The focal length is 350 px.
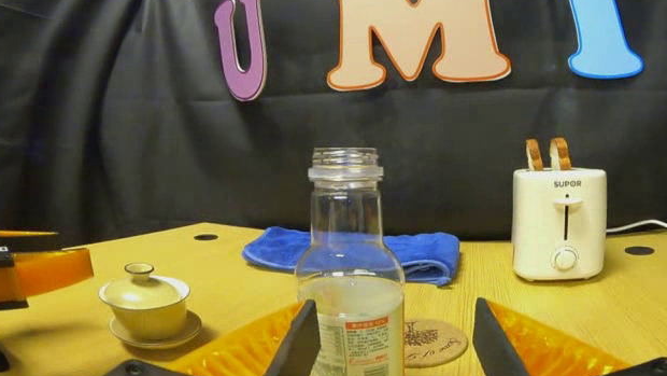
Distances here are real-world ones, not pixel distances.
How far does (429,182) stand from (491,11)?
16.22 inches

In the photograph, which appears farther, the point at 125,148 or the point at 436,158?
the point at 125,148

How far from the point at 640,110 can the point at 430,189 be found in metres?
0.46

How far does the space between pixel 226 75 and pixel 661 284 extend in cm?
99.3

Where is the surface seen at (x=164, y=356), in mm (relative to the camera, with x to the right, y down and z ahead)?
(-156, 166, 241)

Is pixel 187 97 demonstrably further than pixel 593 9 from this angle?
Yes

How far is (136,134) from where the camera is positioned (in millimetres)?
1012

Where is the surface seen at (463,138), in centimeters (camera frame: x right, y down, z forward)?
(24.1, -10.4, 60.3)

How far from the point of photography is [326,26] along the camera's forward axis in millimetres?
691

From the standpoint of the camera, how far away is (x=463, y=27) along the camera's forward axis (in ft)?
1.86

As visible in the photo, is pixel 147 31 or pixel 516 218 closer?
pixel 516 218

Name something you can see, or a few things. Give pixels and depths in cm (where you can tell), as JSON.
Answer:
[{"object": "white toaster", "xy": [558, 224], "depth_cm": 34.8}, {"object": "teacup", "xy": [144, 303], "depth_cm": 24.9}, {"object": "clear uncapped water bottle", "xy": [355, 303]}, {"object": "round cork coaster", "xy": [433, 343], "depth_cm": 26.8}]

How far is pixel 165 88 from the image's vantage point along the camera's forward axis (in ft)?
3.09

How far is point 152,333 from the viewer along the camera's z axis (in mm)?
244

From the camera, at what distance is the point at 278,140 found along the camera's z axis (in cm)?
77.6

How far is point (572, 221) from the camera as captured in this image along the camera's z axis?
0.34 meters

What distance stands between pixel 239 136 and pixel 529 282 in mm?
714

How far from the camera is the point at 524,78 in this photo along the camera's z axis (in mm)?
534
